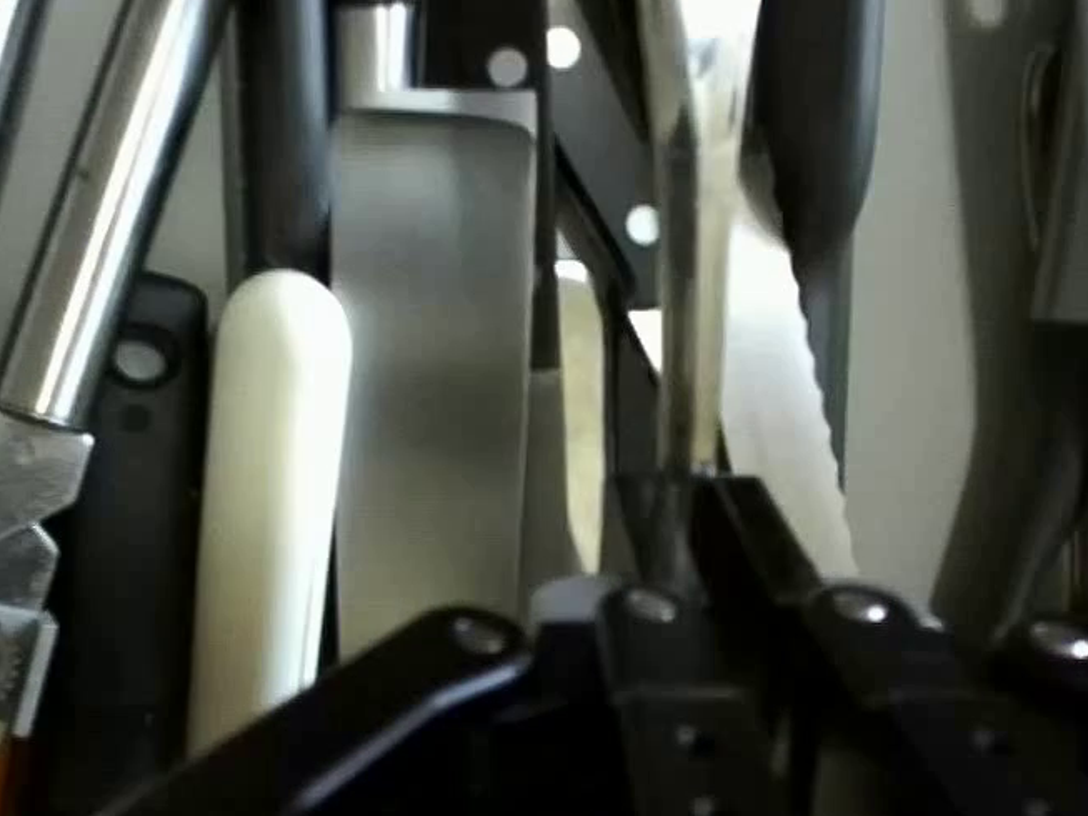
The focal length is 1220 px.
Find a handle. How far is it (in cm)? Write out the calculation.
Position in the image: (162, 47)
Edge pixels: (78, 143), (170, 174)
Size in pixels = √((170 - 78)² + (174 - 143)²) = 97 px
Actual size ≈ 1.7 cm
Distance = focal length · actual size / size in pixels = 1220 · 1.7 / 97 = 21.4 cm
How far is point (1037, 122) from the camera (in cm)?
26.0
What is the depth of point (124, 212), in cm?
21.9
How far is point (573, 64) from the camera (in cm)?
23.4
